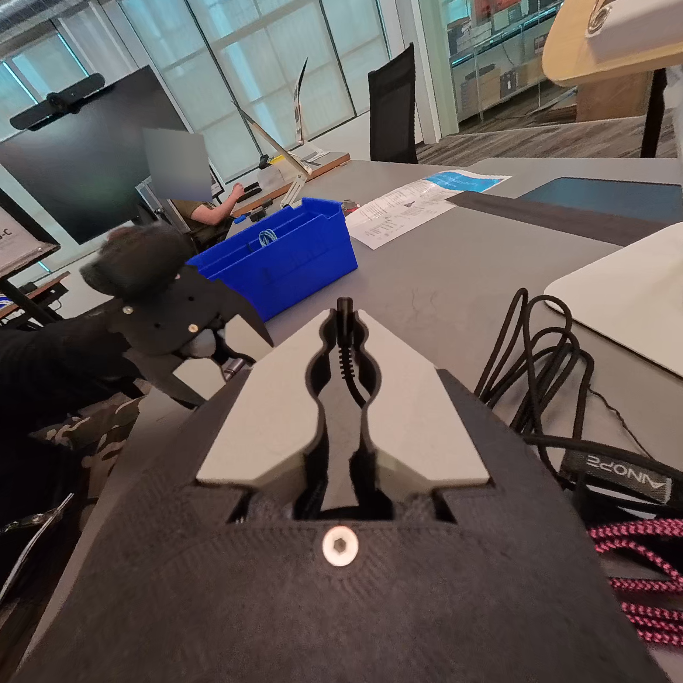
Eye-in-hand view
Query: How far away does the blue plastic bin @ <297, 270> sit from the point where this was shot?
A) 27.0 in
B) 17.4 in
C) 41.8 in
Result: B
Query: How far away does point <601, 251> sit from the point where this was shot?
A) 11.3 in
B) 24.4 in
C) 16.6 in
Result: A
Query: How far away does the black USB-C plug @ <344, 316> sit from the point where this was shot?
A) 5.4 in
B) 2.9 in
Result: A
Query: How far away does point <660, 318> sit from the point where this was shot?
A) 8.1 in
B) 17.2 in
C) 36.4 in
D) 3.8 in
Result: A
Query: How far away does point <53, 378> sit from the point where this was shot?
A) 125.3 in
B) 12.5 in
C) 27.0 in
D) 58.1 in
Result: B
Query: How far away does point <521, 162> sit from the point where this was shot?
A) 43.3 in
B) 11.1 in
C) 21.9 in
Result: C
